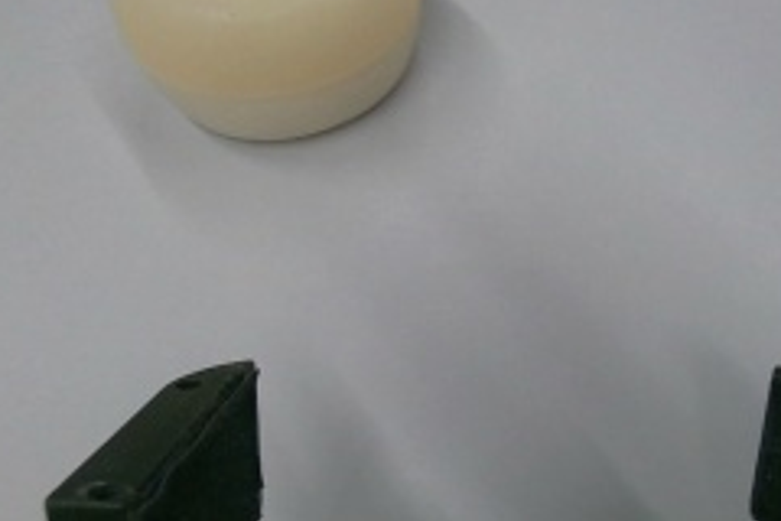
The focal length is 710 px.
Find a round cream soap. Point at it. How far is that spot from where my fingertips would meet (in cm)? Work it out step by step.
Where the fingertips would meet: at (494, 392), depth ≈ 11.2 cm
Round cream soap: at (268, 40), depth ≈ 13.7 cm
Ahead = object depth − fingertip depth = 13.7 − 11.2 = 2.5 cm
Right of the fingertips ≈ -4.2 cm
Down from the fingertips ≈ -6.7 cm
Straight-line distance = √(ahead² + right² + down²) = √(2.5² + (-4.2)² + (-6.7)²) = 8.3 cm
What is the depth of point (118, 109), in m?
0.17
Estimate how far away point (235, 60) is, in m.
0.14
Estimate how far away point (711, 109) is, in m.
0.16
